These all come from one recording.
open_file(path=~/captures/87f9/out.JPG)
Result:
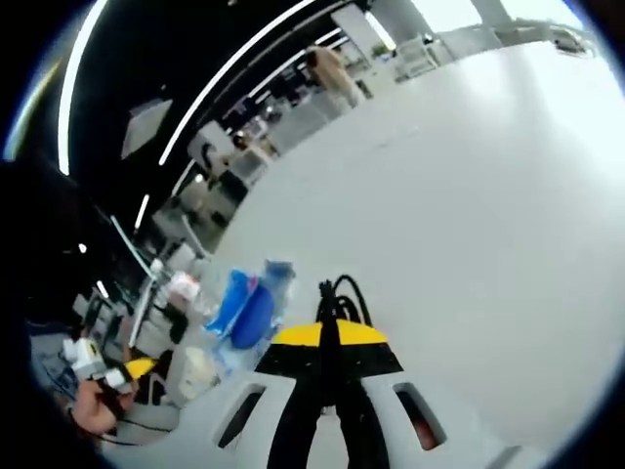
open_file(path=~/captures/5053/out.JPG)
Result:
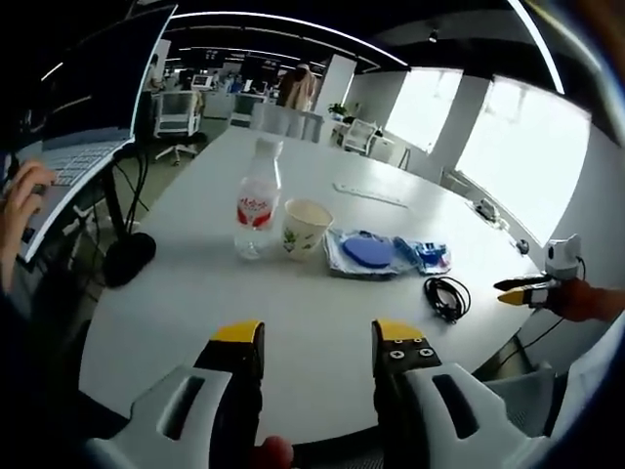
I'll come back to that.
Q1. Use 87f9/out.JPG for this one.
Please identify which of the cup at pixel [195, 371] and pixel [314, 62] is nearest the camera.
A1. cup at pixel [195, 371]

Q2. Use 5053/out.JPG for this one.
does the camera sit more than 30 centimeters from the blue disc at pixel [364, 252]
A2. Yes

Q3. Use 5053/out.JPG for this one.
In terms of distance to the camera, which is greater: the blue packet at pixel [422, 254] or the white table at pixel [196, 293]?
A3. blue packet

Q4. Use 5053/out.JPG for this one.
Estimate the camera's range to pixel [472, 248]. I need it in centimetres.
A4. 63.0

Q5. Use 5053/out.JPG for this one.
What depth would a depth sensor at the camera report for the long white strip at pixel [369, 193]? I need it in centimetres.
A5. 66.9

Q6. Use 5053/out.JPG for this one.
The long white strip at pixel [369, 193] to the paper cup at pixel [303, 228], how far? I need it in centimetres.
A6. 45.1

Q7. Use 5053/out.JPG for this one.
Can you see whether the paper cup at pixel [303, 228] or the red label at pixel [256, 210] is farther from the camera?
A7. paper cup

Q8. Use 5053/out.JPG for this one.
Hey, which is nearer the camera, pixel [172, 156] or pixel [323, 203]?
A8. pixel [323, 203]

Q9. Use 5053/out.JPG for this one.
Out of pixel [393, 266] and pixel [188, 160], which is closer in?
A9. pixel [393, 266]

